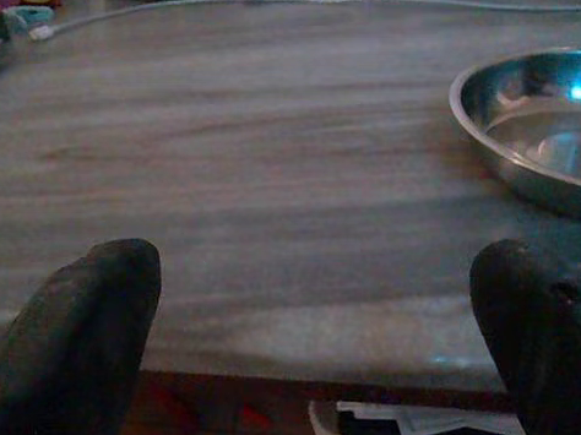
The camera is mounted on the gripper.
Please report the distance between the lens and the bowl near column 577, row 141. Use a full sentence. The bowl near column 577, row 141 appears at a camera distance of 241 mm.
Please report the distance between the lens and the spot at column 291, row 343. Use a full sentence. The spot at column 291, row 343 appears at a camera distance of 161 mm.
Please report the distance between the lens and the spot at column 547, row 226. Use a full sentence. The spot at column 547, row 226 appears at a camera distance of 197 mm.
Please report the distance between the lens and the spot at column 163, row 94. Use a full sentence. The spot at column 163, row 94 appears at a camera distance of 314 mm.
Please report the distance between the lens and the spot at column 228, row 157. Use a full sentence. The spot at column 228, row 157 appears at a camera distance of 252 mm.
